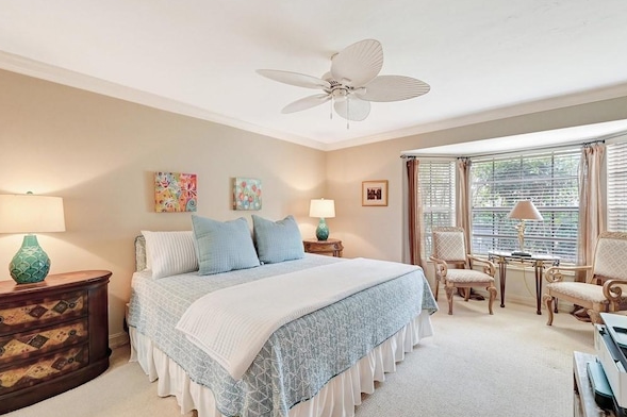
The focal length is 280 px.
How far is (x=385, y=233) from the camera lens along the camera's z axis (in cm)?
454

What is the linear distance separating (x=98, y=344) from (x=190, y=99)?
8.00 feet

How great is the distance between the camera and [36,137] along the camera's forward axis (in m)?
2.30

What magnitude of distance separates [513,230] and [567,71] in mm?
2437

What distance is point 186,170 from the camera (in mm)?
3235

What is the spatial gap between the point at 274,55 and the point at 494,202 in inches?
155

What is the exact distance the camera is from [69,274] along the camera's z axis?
230cm

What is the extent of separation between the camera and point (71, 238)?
2.46 m

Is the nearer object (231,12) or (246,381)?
(246,381)

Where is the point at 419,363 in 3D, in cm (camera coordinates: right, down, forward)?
(93, 136, 247)

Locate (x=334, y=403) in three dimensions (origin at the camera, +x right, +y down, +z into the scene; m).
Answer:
(0.13, 1.20, 1.72)

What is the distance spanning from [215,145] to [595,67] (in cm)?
378

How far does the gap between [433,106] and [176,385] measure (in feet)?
11.9

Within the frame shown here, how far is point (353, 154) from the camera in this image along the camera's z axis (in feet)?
16.0

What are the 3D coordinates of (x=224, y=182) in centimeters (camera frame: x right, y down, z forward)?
(-115, -33, 362)

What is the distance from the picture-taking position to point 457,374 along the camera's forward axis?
7.52ft

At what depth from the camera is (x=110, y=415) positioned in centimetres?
180

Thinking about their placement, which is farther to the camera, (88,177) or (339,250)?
(339,250)

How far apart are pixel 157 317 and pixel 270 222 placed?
5.05 ft

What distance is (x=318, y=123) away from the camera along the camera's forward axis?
3.93 meters

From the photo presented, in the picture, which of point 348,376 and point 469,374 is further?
point 469,374

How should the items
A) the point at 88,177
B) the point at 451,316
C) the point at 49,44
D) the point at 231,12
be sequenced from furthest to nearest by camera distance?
the point at 451,316
the point at 88,177
the point at 49,44
the point at 231,12

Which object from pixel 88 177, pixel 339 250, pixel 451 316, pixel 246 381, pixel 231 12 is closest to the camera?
pixel 246 381
